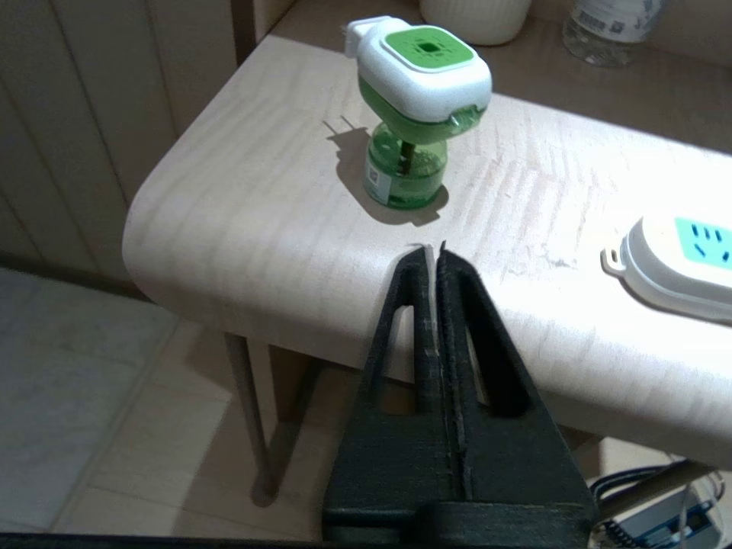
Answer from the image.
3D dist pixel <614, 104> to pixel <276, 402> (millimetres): 764
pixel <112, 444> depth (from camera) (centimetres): 96.1
